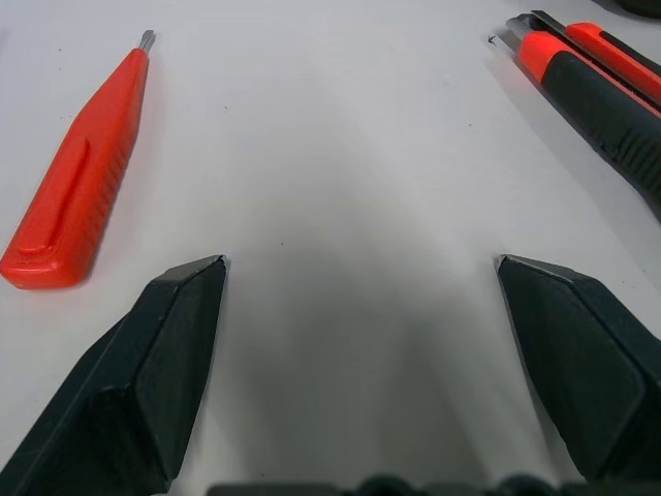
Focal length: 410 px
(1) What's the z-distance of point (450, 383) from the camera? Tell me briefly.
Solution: Looking through the camera, point (450, 383) is about 3.4 in away.
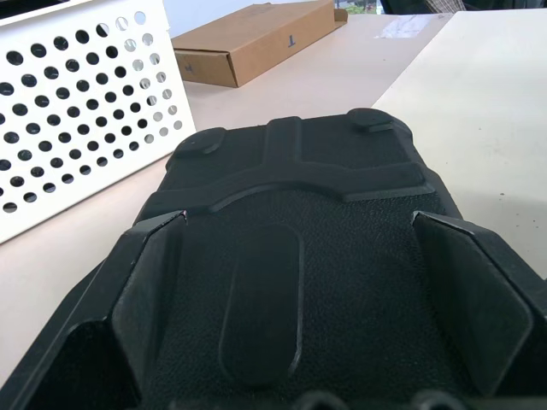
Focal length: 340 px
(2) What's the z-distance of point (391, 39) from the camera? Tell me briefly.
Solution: Looking through the camera, point (391, 39) is about 17.1 in away.
